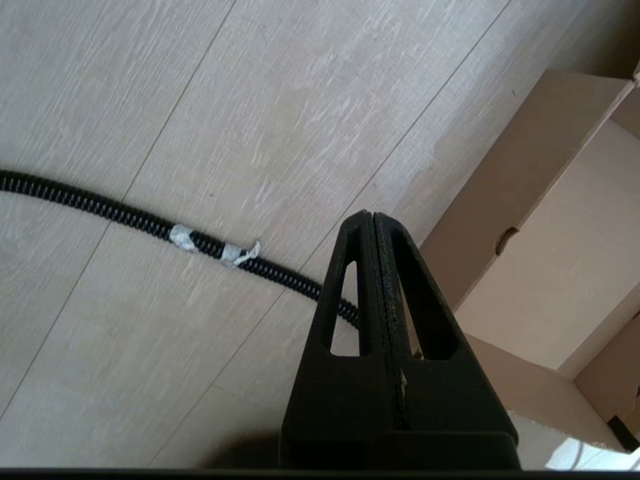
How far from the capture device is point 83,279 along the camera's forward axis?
50.4 cm

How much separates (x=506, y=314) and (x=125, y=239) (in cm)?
47.1

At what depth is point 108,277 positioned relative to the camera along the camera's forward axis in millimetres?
504

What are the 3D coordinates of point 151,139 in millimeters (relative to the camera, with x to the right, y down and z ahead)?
(-169, -100, 438)

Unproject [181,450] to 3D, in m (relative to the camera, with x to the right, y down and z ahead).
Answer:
(-0.203, 0.310, 0.635)

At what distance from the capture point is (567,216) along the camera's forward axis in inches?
19.46

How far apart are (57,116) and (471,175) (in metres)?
0.426

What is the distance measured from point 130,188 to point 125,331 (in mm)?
189

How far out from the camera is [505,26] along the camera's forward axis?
407 millimetres

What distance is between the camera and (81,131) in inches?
16.98

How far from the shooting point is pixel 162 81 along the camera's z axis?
41.5cm

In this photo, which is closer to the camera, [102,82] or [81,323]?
[102,82]

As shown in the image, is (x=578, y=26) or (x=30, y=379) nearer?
(x=578, y=26)

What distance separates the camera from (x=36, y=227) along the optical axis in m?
0.474

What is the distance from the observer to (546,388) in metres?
0.535

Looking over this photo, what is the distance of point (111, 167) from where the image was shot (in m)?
0.449

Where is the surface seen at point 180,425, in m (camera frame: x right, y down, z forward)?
(-0.197, 0.263, 0.613)

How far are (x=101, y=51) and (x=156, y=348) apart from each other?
34.5 centimetres

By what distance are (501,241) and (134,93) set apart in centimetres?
36.8

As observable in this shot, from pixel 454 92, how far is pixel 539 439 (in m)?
0.567

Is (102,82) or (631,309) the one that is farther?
(631,309)
